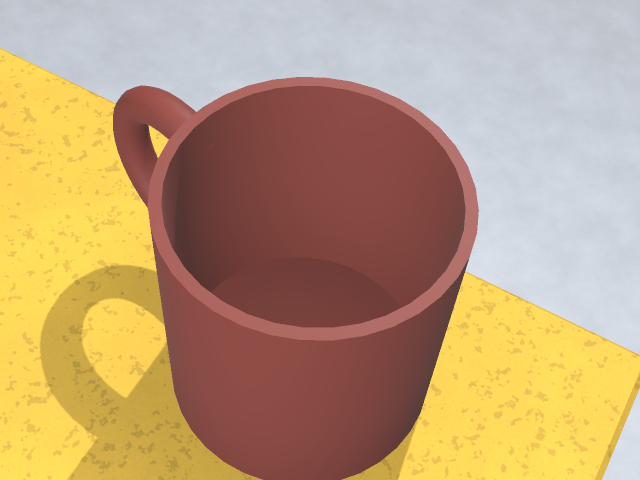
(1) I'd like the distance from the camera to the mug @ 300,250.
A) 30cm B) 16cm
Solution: A
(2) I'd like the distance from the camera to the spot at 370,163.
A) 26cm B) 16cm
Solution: A
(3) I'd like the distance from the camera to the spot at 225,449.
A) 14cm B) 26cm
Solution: B
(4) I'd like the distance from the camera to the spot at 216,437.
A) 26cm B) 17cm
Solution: A
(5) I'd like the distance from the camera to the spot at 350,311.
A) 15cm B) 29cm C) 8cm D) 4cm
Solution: B
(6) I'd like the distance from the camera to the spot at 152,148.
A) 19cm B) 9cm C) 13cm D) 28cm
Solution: D
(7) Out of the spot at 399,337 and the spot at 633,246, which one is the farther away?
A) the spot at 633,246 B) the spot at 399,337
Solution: A
